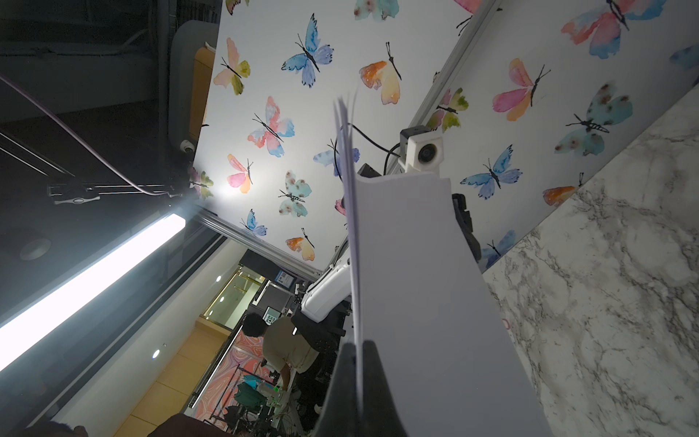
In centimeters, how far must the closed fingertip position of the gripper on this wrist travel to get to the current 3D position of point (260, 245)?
83.8

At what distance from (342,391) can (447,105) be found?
644 millimetres

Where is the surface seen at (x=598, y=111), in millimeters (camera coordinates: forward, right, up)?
(534, 541, 215)

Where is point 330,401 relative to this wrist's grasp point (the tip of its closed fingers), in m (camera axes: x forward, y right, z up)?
(-0.029, -0.006, 0.004)

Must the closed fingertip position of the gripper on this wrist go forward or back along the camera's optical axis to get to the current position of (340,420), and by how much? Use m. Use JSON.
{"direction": "back", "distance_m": 0.034}

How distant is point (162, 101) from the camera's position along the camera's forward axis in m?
2.102

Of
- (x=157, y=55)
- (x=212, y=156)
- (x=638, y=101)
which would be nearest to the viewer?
(x=638, y=101)

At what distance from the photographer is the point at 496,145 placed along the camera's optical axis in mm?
611

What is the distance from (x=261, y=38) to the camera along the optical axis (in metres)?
0.609

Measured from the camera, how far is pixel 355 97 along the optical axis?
0.629 meters

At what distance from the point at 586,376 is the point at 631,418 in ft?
0.216

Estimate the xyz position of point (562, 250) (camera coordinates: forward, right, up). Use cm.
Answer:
(52.4, 45.3, -6.7)

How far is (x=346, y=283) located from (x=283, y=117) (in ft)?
1.611

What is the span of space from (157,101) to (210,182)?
205.9cm

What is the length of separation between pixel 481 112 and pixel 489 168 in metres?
0.137

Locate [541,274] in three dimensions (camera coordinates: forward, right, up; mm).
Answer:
(543, 423, -119)

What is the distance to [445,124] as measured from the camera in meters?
0.613

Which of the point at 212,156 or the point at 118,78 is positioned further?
the point at 118,78

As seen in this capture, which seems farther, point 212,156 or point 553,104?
point 212,156

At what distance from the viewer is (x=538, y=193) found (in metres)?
0.641

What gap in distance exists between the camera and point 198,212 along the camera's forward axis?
0.837 m

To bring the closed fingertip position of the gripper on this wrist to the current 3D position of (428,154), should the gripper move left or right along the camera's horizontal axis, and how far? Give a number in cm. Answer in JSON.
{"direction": "right", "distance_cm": 7.7}

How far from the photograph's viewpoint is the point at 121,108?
6.940ft

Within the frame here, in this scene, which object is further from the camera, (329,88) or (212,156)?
(212,156)

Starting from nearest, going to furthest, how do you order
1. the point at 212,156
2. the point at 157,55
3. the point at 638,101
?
the point at 638,101, the point at 212,156, the point at 157,55

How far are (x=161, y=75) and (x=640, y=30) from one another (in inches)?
106.13

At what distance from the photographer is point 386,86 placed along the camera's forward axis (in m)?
0.602
